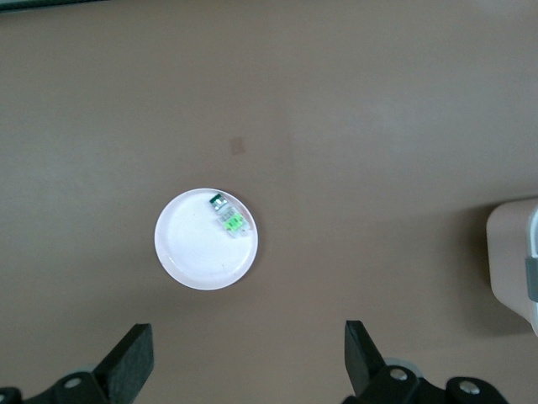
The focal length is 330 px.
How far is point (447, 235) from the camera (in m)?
0.604
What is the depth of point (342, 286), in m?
0.609
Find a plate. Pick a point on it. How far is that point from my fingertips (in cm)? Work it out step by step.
Where the fingertips would meet: at (251, 328), depth ≈ 16.4 cm
Plate: at (200, 256), depth ≈ 60.1 cm
Ahead = object depth − fingertip depth = 60.1 − 16.4 = 43.7 cm
Right of the fingertips ≈ -12.1 cm
Down from the fingertips ≈ 3.1 cm
Total distance = √(ahead² + right² + down²) = √(43.7² + (-12.1)² + 3.1²) = 45.5 cm
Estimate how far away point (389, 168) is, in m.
0.595
